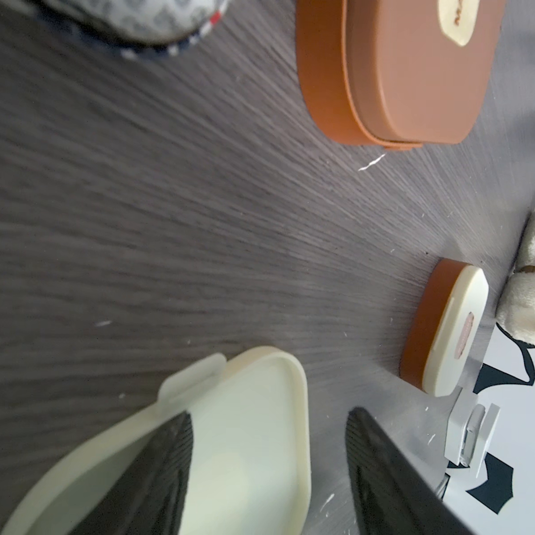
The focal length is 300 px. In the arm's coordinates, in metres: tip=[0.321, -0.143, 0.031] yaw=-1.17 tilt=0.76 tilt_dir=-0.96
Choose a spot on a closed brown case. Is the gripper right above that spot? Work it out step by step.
Closed brown case: pixel (405, 68)
Where the gripper would land: (228, 396)
Gap right in the picture ~ 0.051 m
Gap up in the picture ~ 0.100 m
Picture right, in the arm's axes = (cos(yaw), sin(yaw)) = (cos(-1.17), sin(-1.17)) = (0.390, -0.921)
Picture up, in the arm's axes = (-sin(yaw), cos(yaw)) = (0.921, 0.390)
Move = gap right * picture right + gap up * picture up = 0.051 * (0.390, -0.921) + 0.100 * (0.921, 0.390) = (0.112, -0.008) m
Goal = tip + move = (0.321, -0.143) + (0.112, -0.008) = (0.433, -0.151) m
Length of the move = sqrt(0.112**2 + (-0.008)**2) = 0.112 m
Lined up (within 0.02 m)? 0.112 >= 0.02, so no
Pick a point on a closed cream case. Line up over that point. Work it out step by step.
Closed cream case: pixel (447, 328)
Where the gripper would land: (228, 396)
Gap right in the picture ~ 0.189 m
Gap up in the picture ~ -0.042 m, ignoring height (the point only appears above the landing spot because of the viewpoint)
Picture right, in the arm's axes = (cos(yaw), sin(yaw)) = (cos(-1.17), sin(-1.17)) = (0.390, -0.921)
Picture up, in the arm's axes = (-sin(yaw), cos(yaw)) = (0.921, 0.390)
Move = gap right * picture right + gap up * picture up = 0.189 * (0.390, -0.921) + (-0.042) * (0.921, 0.390) = (0.035, -0.190) m
Goal = tip + move = (0.321, -0.143) + (0.035, -0.190) = (0.356, -0.333) m
Length of the move = sqrt(0.035**2 + (-0.190)**2) = 0.193 m
Lined up already (within 0.02 m)? 0.193 >= 0.02, so no
